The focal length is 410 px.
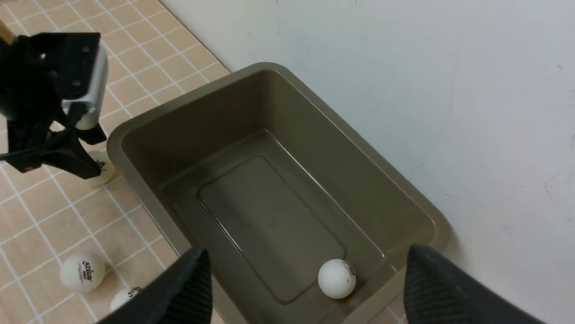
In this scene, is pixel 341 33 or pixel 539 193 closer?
pixel 539 193

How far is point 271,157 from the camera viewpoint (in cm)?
54.2

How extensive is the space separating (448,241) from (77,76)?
37.0 cm

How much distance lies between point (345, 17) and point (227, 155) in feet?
0.762

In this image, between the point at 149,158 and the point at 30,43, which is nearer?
the point at 30,43

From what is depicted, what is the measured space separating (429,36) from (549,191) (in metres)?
0.155

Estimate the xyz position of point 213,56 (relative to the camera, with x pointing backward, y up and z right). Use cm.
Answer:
(-64.4, 17.9, -13.1)

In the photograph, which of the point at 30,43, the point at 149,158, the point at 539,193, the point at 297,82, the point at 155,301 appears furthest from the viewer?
the point at 297,82

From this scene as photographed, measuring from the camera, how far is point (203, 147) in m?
0.514

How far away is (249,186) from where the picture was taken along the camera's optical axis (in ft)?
1.672

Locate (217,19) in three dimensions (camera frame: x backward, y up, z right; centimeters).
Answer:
(-59.5, 21.8, -11.5)

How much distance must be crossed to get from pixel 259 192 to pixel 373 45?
0.223 m

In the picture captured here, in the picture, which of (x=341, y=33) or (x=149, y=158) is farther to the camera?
(x=149, y=158)

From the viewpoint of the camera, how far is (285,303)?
0.432 m

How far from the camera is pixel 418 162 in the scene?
0.416m

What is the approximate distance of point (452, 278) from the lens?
0.094 meters

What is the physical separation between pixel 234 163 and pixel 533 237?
340 mm

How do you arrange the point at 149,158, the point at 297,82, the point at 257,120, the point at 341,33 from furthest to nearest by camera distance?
the point at 257,120 → the point at 297,82 → the point at 149,158 → the point at 341,33

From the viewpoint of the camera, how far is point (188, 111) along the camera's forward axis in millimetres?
468

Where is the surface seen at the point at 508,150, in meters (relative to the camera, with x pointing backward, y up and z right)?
(-0.329, 0.015, 0.171)

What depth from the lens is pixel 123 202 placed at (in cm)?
47.1

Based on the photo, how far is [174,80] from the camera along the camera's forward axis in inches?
23.56

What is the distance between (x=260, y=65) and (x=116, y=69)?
0.760 ft
